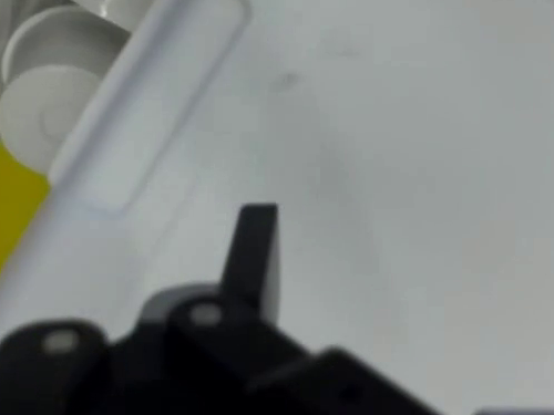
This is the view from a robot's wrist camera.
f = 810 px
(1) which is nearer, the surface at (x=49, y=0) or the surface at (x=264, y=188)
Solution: surface at (x=264, y=188)
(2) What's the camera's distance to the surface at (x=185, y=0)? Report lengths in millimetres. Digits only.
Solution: 157
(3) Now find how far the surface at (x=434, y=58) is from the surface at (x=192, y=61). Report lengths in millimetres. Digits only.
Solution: 51
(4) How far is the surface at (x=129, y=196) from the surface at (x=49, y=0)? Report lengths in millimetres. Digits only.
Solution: 151
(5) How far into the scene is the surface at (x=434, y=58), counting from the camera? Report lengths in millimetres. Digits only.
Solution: 168
